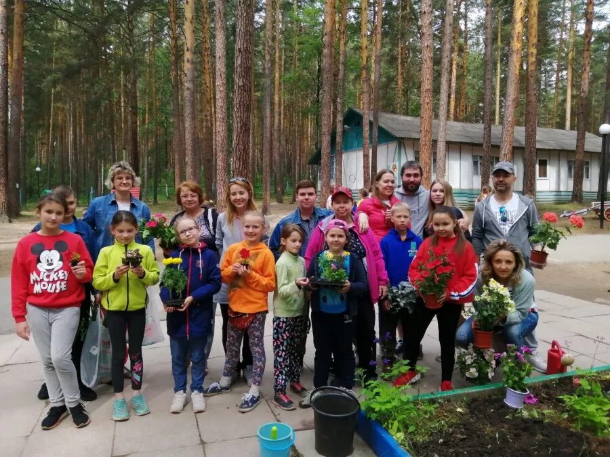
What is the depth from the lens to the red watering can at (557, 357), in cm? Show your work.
Edges: (554, 340), (554, 374)
Real size across the view ≈ 29.4 cm
Apparent size = 374 - 340 = 34 px
Focal length ≈ 420 px
Distance from the camera = focal length · real size / apparent size = 420 · 29.4 / 34 = 363.2 cm
